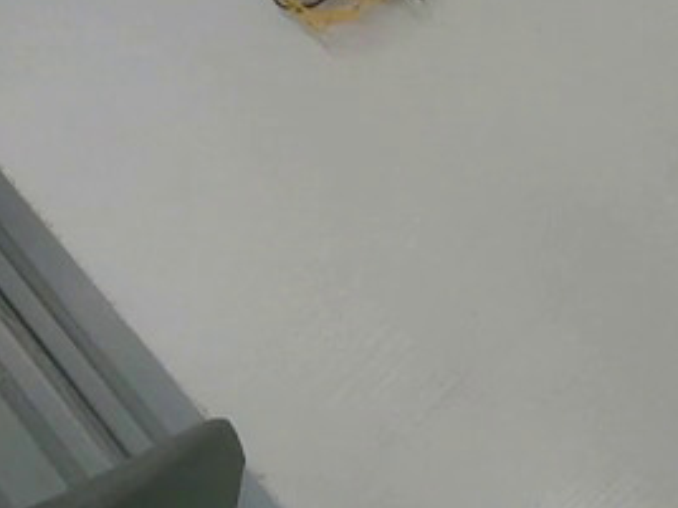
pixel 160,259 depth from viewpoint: 0.432m
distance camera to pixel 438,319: 0.385m
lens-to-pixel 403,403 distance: 0.377m
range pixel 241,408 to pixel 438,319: 0.085m
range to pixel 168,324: 0.419m
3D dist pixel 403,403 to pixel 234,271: 0.093m
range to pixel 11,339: 0.439m
